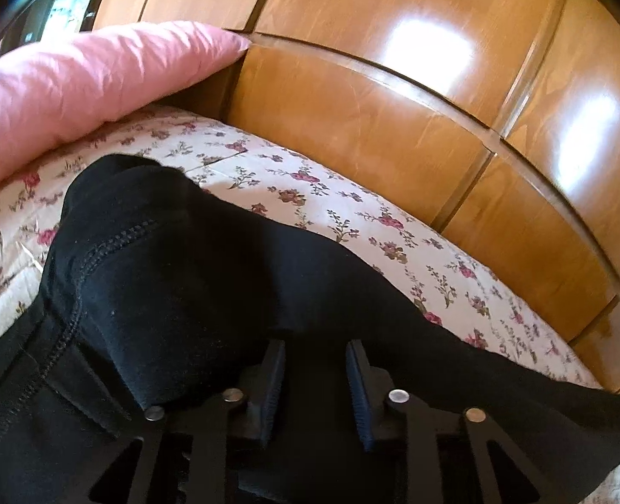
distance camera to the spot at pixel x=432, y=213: 331 mm.
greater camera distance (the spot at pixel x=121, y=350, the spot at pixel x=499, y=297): The spot at pixel x=499, y=297.
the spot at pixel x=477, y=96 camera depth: 234 mm.
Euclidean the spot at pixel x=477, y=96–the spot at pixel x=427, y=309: 279 mm.
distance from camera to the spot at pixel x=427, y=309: 173 mm.
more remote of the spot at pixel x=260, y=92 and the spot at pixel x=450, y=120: The spot at pixel x=260, y=92.
